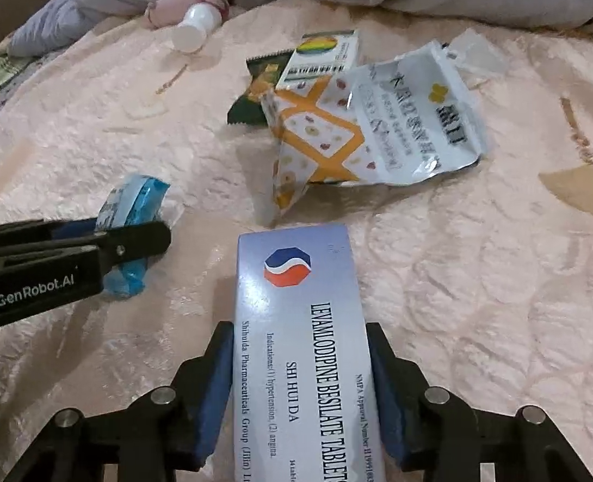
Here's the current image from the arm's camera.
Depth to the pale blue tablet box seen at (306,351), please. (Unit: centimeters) ~10.2cm
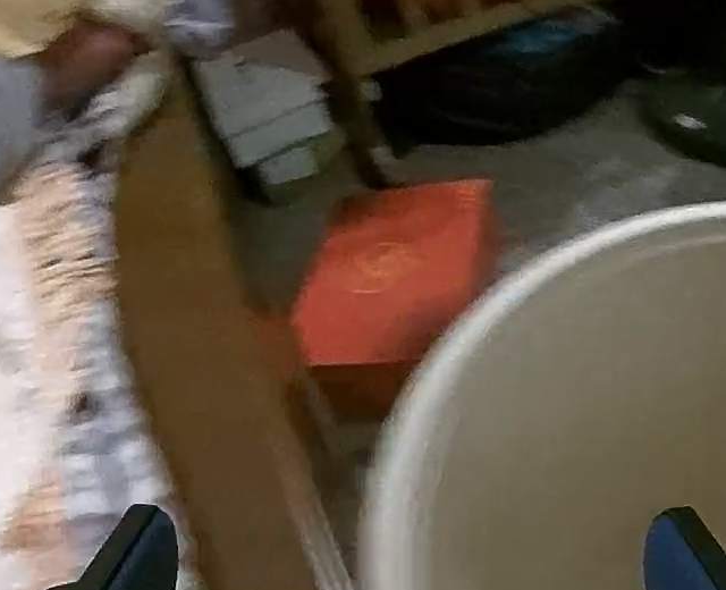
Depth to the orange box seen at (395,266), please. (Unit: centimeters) ~83.3cm
